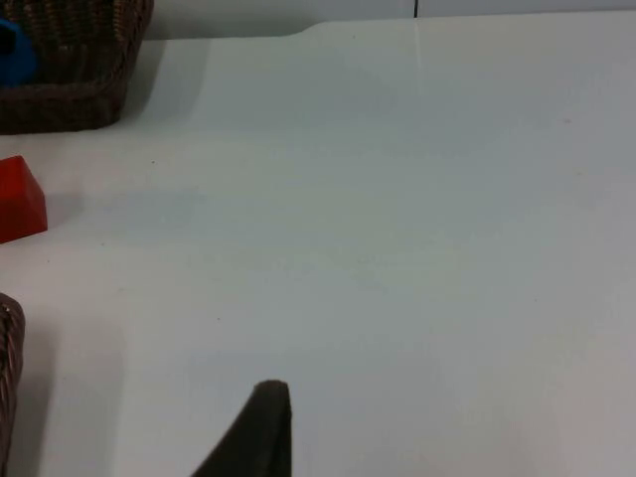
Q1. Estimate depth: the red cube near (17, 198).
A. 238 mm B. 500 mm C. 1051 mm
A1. B

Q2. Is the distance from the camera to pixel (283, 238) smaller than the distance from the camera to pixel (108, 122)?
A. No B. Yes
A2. B

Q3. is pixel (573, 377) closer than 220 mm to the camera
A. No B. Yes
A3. A

